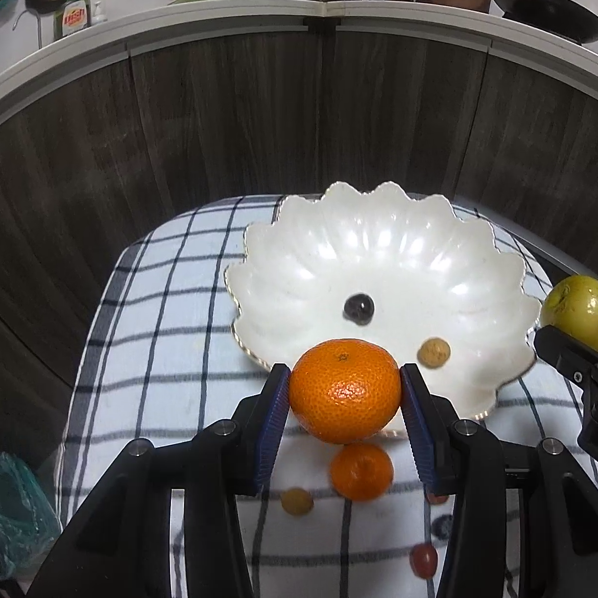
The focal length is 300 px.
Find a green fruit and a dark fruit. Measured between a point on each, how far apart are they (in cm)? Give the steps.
Green fruit: at (580, 307), depth: about 11.6 cm
Dark fruit: at (360, 309), depth: about 27.3 cm
Difference across the image: about 10.4 cm
Depth difference = 27.3 - 11.6 = 15.7 cm
Straight-line distance = sqrt(difference across the image^2 + depth difference^2) = sqrt(10.4^2 + 15.7^2) = 18.8 cm
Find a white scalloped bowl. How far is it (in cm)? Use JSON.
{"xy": [433, 272], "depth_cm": 33.4}
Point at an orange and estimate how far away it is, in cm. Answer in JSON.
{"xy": [343, 386], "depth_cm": 10.0}
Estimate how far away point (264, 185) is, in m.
0.66
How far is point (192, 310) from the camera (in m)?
0.29
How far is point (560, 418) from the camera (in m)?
0.22
